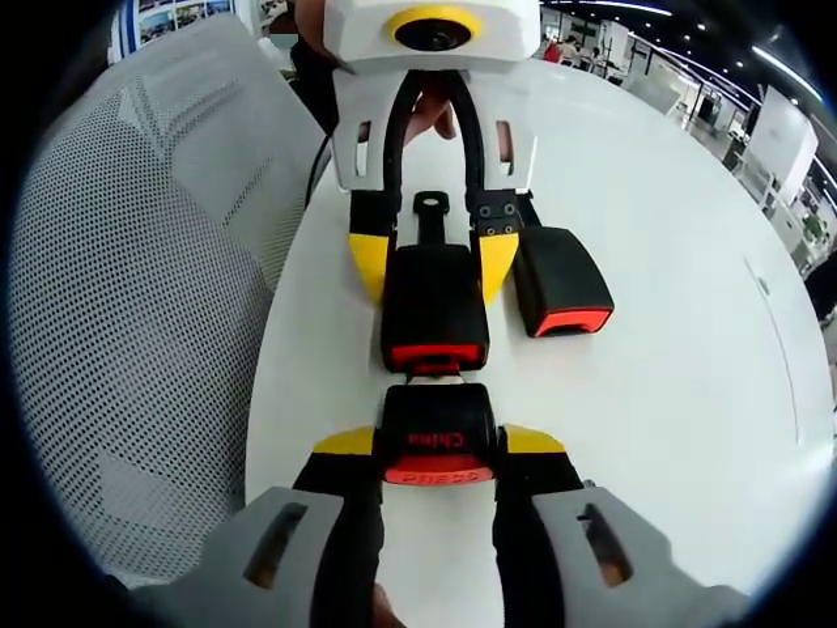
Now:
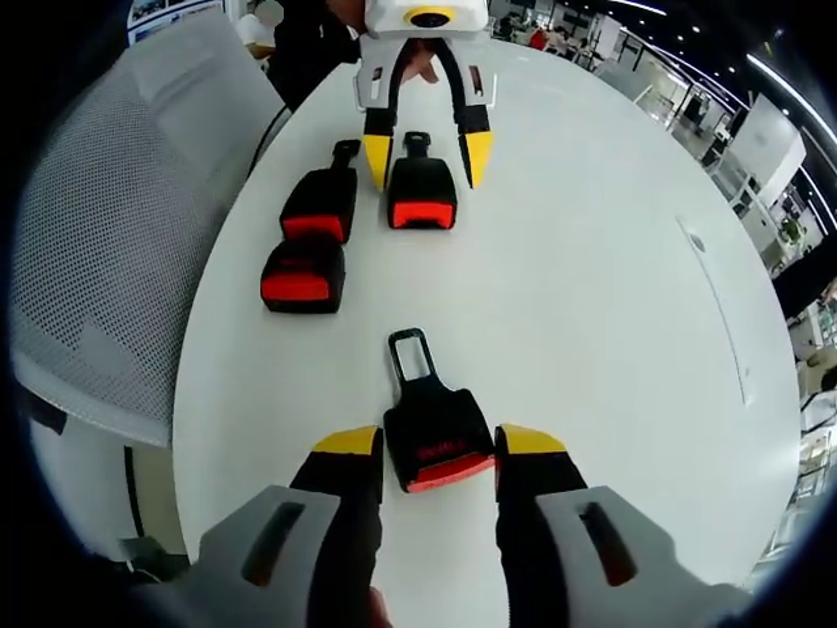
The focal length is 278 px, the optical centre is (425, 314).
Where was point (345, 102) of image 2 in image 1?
hidden
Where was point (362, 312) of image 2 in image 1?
hidden
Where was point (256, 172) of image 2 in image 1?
[303, 222]
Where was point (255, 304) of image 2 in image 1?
hidden
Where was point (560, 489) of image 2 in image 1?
on the gripper
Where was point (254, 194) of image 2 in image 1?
[306, 258]
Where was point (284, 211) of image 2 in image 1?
[381, 313]
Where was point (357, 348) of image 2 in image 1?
hidden
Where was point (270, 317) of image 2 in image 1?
hidden
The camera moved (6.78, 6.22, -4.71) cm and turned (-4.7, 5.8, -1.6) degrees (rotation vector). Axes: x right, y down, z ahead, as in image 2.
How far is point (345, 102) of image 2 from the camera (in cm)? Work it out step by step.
In image 1: hidden, so can't triangulate
Estimated depth ≈ 32.8 cm
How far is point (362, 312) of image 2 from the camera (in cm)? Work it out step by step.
In image 1: hidden, so can't triangulate
Estimated depth ≈ 17.7 cm
